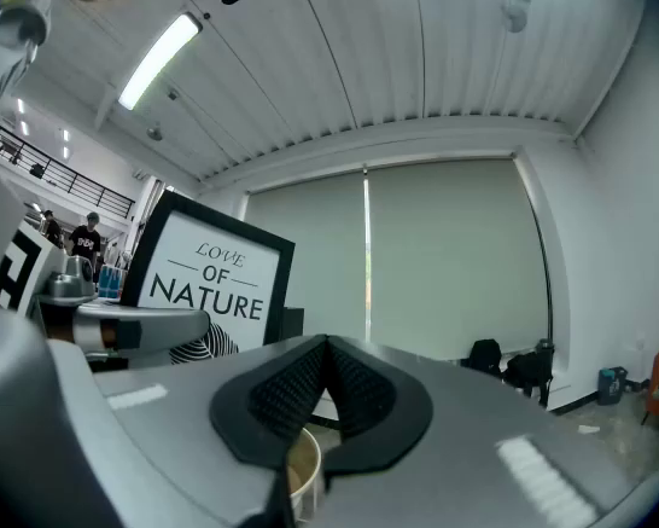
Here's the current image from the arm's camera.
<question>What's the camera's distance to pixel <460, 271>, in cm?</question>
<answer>~137.7 cm</answer>
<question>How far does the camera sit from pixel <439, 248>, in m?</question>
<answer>~1.470 m</answer>
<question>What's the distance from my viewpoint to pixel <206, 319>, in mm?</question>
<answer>~148 mm</answer>
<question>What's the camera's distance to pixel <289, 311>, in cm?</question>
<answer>~123.2 cm</answer>
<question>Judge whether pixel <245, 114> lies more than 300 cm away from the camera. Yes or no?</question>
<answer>no</answer>
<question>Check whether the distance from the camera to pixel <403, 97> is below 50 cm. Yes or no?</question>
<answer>no</answer>
